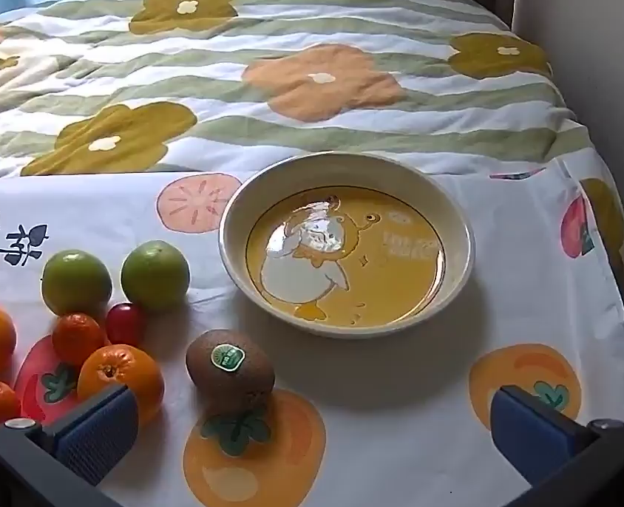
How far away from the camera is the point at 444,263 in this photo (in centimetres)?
43.8

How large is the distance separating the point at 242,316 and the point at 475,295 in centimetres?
18.4

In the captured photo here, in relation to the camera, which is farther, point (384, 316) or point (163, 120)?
point (163, 120)

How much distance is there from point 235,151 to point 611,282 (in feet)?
1.93

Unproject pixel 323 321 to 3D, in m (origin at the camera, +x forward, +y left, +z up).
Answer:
(0.405, -0.008, -0.050)

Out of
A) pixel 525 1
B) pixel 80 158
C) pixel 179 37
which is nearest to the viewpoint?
pixel 80 158

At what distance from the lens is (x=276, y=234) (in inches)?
18.17

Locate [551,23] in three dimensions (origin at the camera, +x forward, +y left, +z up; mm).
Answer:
(1198, -596, 573)

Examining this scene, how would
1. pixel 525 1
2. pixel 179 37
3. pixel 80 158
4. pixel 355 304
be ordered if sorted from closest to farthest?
pixel 355 304, pixel 80 158, pixel 179 37, pixel 525 1

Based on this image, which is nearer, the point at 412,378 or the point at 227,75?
the point at 412,378

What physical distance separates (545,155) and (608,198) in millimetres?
135

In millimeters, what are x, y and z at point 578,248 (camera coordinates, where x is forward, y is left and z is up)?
(435, -228, 5)

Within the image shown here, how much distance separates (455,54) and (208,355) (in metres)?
0.92

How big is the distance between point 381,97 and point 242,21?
1.335 ft

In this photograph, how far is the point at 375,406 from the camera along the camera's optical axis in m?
0.36

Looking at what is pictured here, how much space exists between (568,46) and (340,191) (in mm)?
972

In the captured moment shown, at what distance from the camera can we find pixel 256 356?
35.3 centimetres

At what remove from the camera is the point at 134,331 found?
1.255 ft

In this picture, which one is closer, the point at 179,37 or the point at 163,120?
the point at 163,120

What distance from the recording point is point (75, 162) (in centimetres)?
81.6

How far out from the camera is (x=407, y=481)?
12.93 inches

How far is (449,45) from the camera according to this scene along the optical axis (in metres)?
1.09

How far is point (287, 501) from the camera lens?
1.044 ft
